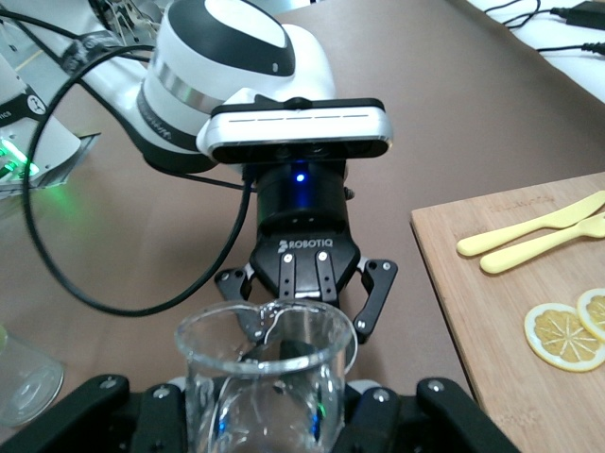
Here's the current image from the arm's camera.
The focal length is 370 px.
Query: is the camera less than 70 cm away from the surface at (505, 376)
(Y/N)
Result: Y
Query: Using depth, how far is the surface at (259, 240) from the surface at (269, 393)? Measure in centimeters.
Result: I get 14.9 cm.
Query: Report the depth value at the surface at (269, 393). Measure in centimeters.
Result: The camera is 10.3 cm from the surface at (269, 393).
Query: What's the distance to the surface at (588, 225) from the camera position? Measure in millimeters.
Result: About 357 mm.
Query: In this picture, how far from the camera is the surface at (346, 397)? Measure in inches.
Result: About 4.7 in.
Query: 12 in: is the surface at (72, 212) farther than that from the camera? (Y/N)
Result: Y
